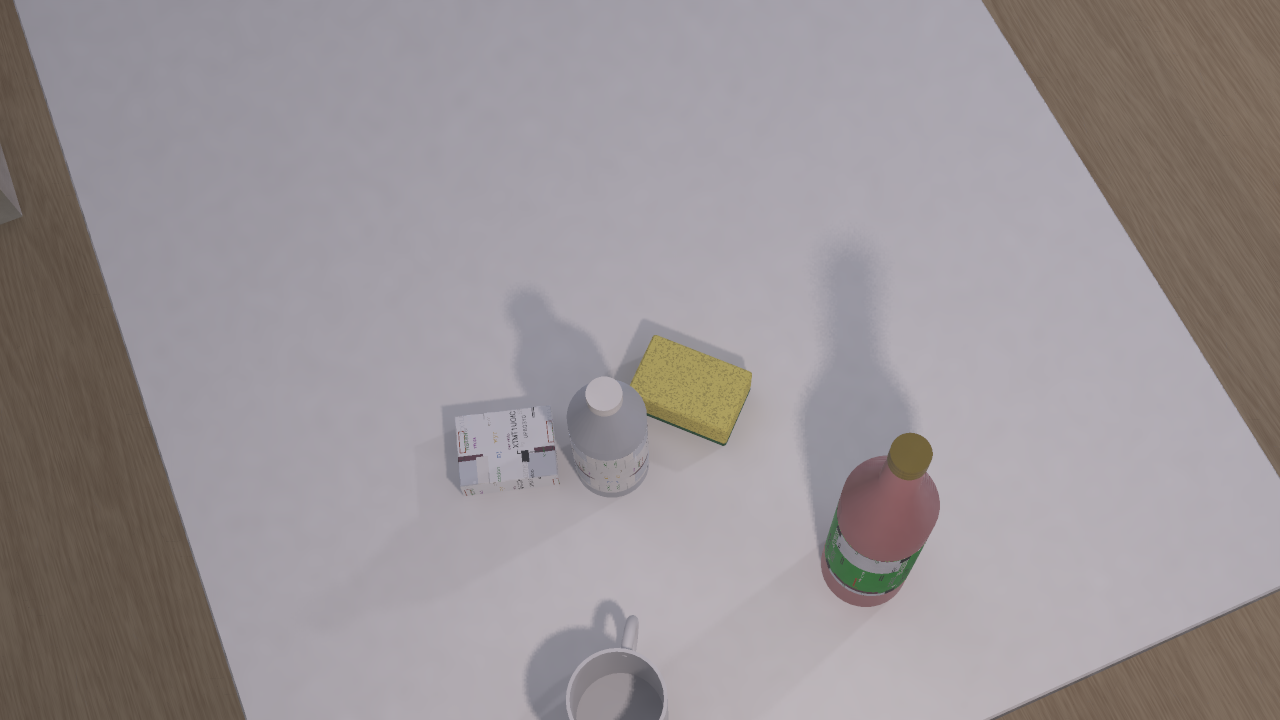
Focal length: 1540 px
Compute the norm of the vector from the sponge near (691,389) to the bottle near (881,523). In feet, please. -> 0.9
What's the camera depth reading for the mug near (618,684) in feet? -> 4.3
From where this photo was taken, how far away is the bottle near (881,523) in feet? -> 3.8
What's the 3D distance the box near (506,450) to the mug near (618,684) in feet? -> 0.8
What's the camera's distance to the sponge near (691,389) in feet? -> 4.6
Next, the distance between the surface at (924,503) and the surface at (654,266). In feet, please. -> 1.4
